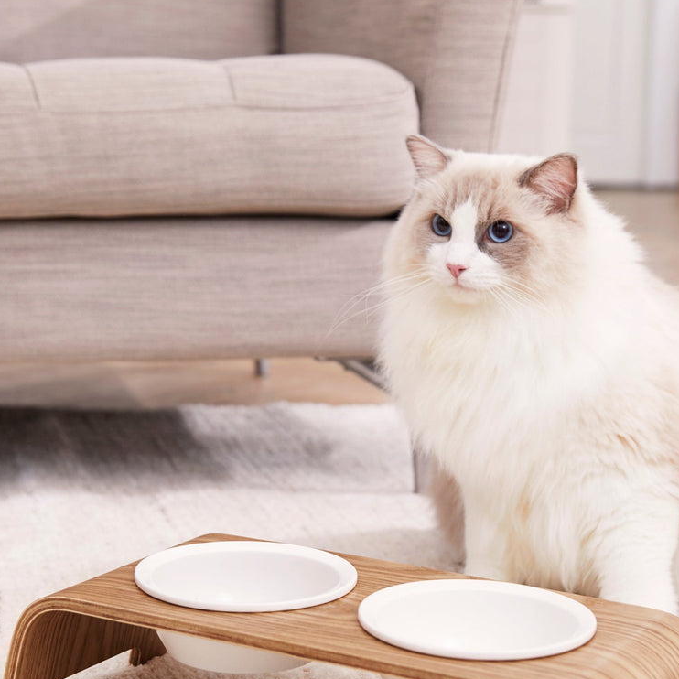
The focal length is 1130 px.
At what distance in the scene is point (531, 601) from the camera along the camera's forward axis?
2.79 ft

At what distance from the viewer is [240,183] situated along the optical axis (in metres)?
1.46

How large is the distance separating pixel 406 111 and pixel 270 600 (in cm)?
80

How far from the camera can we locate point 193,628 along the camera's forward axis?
0.81m

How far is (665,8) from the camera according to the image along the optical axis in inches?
227

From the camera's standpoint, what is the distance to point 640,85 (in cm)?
590

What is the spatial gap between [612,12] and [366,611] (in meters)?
5.48

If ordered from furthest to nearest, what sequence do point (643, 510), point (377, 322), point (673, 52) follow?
point (673, 52) > point (377, 322) > point (643, 510)

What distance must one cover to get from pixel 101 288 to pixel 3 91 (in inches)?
10.7

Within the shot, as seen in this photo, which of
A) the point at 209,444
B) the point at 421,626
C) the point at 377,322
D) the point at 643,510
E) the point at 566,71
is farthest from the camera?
the point at 566,71

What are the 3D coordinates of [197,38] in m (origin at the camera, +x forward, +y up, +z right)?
(2.14, 0.56, -0.27)

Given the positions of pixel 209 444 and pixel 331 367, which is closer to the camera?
pixel 209 444

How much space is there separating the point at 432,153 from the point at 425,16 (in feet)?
1.83

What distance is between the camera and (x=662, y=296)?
1.18 m

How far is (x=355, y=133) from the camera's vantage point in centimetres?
147

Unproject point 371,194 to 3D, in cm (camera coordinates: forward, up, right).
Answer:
(149, 19, 4)

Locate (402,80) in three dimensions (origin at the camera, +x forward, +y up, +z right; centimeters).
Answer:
(155, 35, 9)

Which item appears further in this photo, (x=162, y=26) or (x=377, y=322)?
(x=162, y=26)

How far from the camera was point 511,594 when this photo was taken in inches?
33.8

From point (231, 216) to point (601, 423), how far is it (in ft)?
2.19

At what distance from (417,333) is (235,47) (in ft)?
4.04

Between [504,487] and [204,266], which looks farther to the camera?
[204,266]

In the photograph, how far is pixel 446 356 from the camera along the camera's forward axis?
107 cm
